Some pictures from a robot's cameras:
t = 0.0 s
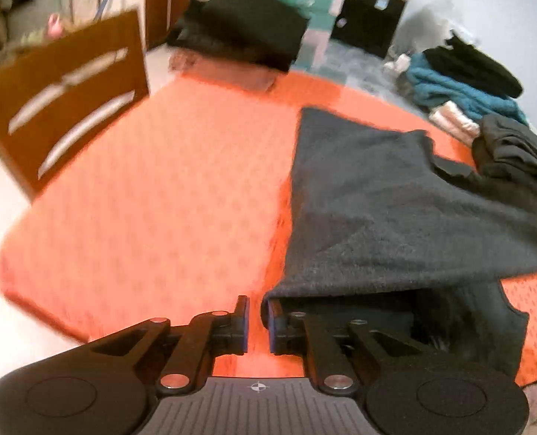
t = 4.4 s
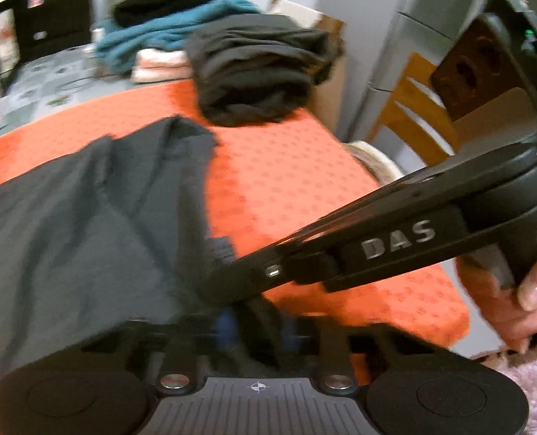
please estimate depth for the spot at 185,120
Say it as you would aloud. Thirty-five centimetres
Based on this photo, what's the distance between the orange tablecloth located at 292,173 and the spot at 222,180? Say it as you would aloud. Nine centimetres
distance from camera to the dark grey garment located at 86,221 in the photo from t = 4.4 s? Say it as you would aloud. Twenty-four centimetres
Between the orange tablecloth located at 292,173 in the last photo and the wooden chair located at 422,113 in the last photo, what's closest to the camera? The orange tablecloth
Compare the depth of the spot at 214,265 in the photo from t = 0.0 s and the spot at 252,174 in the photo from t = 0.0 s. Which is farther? The spot at 252,174 in the photo from t = 0.0 s
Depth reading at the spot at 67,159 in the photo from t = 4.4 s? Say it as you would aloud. Twenty-six centimetres
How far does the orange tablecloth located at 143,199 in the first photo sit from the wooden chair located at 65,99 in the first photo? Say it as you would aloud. Thirty-seven centimetres
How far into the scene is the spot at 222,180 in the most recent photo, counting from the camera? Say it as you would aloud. Thirty-four centimetres
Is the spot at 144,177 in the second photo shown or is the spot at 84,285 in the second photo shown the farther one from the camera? The spot at 144,177 in the second photo shown
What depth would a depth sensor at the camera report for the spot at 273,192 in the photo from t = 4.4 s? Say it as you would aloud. Thirty-four centimetres
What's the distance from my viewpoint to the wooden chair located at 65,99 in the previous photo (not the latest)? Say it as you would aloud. Forty centimetres
